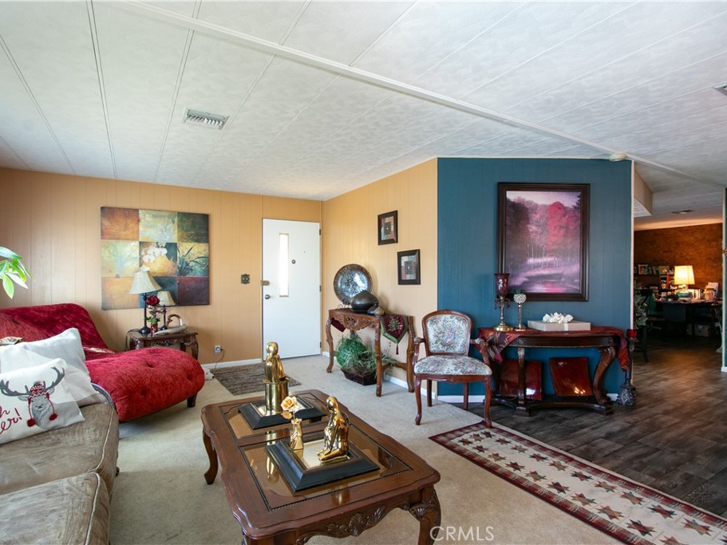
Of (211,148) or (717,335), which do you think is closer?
(211,148)

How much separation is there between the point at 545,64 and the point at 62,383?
3.22 m

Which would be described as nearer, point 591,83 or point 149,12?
point 149,12

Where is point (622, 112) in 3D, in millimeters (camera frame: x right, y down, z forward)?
(1916, -1184, 2861)

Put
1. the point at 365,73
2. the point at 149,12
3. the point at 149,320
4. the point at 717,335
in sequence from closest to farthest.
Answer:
the point at 149,12, the point at 365,73, the point at 149,320, the point at 717,335

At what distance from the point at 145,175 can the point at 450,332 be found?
3959 mm

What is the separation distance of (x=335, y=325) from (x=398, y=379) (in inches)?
46.4

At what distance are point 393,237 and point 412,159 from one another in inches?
36.9

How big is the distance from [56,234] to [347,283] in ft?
11.4

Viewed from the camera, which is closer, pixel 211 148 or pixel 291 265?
pixel 211 148

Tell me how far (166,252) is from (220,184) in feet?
3.72

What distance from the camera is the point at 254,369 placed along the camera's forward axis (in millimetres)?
5123

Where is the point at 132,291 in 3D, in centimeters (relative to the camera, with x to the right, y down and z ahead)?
(-265, 22, 436)

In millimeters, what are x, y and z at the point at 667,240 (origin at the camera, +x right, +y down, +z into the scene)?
(7170, -753, 9119)

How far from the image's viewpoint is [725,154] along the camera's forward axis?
382 centimetres

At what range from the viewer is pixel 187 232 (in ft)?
16.8

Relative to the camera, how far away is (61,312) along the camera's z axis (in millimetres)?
3977

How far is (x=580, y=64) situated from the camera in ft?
7.23

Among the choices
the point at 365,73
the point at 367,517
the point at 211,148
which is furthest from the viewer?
the point at 211,148

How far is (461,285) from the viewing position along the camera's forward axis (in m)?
3.94

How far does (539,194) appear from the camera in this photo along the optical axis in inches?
155

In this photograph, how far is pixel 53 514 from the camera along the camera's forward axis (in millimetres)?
1255

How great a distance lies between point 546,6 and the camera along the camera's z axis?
1720mm
